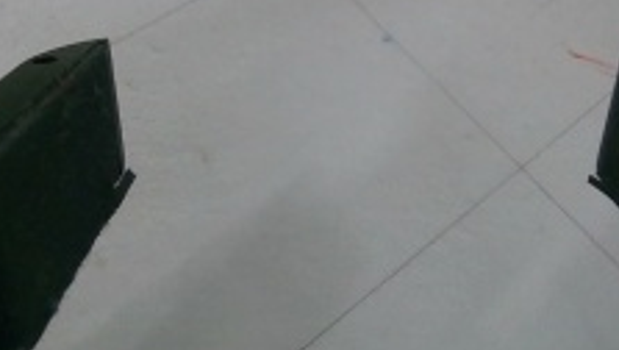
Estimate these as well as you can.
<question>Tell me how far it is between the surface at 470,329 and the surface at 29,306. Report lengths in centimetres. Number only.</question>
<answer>9.2</answer>
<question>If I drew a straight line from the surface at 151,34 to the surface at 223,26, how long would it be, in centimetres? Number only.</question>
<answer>2.0</answer>
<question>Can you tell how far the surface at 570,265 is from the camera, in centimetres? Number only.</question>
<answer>14.0</answer>
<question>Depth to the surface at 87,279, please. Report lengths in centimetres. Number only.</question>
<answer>13.4</answer>
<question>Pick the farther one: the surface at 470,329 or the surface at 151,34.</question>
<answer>surface at 151,34</answer>
